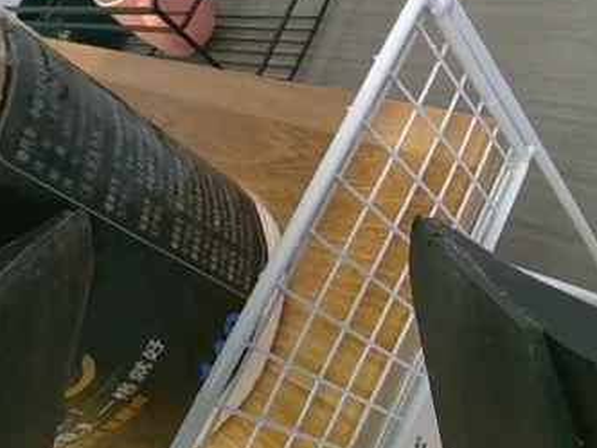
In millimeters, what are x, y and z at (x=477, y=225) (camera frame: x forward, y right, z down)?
(196, 48, 0)

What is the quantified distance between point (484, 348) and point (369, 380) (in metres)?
0.081

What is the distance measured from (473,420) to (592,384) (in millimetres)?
40

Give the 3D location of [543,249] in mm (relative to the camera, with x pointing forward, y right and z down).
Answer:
(441, 149, 14)

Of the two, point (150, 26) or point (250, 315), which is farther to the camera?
point (150, 26)

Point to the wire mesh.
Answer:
(400, 256)

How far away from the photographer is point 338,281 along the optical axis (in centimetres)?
17.1

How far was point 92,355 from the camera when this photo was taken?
0.495ft

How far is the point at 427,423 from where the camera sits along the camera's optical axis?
1.082ft

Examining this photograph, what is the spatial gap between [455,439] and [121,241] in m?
0.075

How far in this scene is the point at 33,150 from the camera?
5.06 inches

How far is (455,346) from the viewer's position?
0.117 meters

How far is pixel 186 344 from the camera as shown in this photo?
16.8cm

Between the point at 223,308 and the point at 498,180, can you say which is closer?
the point at 223,308

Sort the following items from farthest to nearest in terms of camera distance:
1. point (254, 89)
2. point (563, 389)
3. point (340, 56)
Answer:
point (340, 56), point (254, 89), point (563, 389)

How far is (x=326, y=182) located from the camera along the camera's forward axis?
0.455 ft

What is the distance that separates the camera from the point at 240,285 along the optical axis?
180 mm

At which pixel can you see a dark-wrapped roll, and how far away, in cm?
(121,236), 14.7 cm
